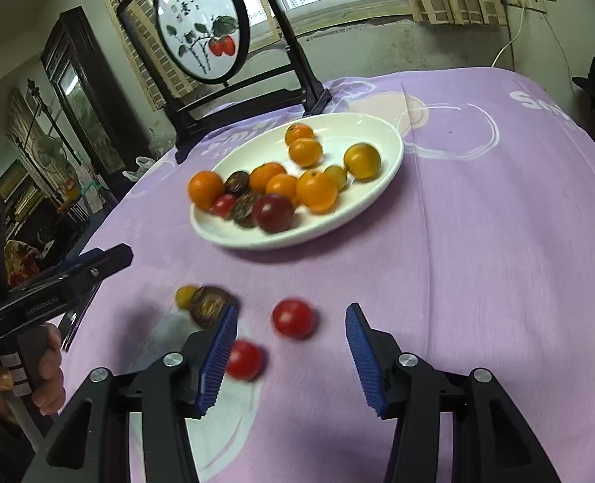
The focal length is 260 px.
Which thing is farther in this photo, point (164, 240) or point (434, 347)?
point (164, 240)

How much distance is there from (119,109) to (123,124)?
10.6 centimetres

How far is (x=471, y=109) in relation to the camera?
0.904ft

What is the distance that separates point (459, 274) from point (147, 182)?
2.049 feet

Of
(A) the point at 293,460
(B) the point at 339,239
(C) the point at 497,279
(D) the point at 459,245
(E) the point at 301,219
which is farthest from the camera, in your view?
(E) the point at 301,219

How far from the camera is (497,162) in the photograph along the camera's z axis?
0.677ft

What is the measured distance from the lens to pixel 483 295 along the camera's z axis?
0.14 m

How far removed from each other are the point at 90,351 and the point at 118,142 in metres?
1.53

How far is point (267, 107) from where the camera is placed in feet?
1.58

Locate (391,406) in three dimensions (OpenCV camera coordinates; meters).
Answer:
(0.028, 0.048, 0.064)

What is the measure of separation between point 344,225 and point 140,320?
244mm

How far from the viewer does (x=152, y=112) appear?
1.33 m

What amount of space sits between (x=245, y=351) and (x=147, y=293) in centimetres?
18.8

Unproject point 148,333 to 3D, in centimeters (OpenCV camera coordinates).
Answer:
(-15.6, 9.7, 23.4)

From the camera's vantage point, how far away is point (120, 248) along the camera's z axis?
0.16 meters

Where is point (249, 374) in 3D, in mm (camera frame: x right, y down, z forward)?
(-32, 89, 159)

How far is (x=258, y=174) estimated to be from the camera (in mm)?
284

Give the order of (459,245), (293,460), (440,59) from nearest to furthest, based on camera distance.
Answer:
(293,460)
(459,245)
(440,59)

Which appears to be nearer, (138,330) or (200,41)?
(138,330)

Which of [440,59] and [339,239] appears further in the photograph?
[440,59]

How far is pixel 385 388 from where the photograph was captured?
6.9 centimetres

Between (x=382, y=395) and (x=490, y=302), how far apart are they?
4.88 inches

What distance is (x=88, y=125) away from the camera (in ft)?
4.03
